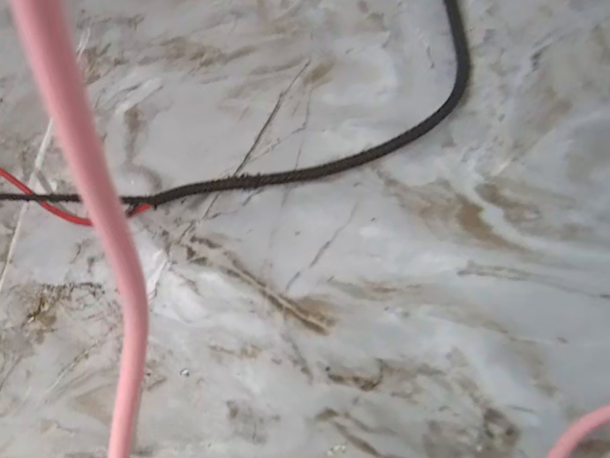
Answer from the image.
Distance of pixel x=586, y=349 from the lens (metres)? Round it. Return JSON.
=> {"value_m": 0.19}
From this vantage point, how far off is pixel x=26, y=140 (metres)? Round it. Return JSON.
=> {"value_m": 0.35}
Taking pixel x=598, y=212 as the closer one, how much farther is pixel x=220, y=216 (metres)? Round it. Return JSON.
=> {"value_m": 0.04}
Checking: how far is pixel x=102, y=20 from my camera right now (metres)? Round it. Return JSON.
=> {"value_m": 0.40}
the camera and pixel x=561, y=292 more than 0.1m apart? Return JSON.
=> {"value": true}
